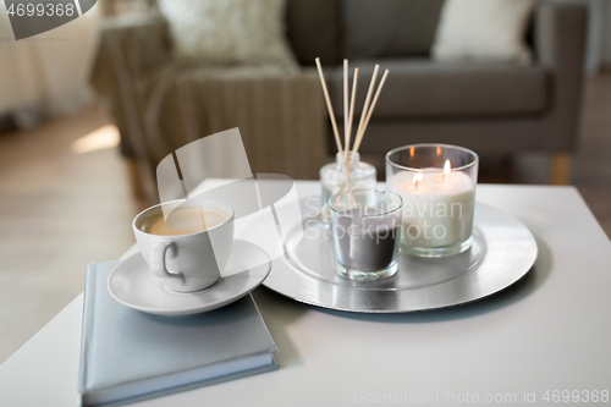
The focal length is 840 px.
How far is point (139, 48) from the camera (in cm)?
207.0
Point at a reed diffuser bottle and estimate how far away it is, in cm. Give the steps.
Pixel: (347, 152)
Endpoints: (328, 224), (357, 69)
Size in the image = sqrt((357 - 328)^2 + (224 - 69)^2) = 158 px
Real size: about 19.9 cm
Distance from the camera = focal length * real size / size in the image = 840 * 19.9 / 158 = 105.8 cm
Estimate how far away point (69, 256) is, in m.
1.78
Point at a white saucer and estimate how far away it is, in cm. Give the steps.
Pixel: (179, 303)
Endpoints: (111, 295), (269, 271)
Size in the image = sqrt((269 - 111)^2 + (295 - 271)^2) = 160 px
Real size: about 16.2 cm
Distance from the camera = focal length * real size / size in the image = 840 * 16.2 / 160 = 85.0 cm
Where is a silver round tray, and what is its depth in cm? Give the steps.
Pixel: (412, 276)
Endpoints: (263, 284), (534, 259)
Size in the image = sqrt((534 - 263)^2 + (284 - 259)^2) = 272 px
Real size: about 29.7 cm
Distance from the camera = focal length * real size / size in the image = 840 * 29.7 / 272 = 91.7 cm
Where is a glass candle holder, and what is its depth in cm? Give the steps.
Pixel: (434, 197)
Endpoints: (427, 144), (442, 256)
Size in the image = sqrt((442 - 427)^2 + (256 - 144)^2) = 113 px
Real size: about 12.8 cm
Distance from the camera = focal length * real size / size in the image = 840 * 12.8 / 113 = 95.2 cm
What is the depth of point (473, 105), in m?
2.03
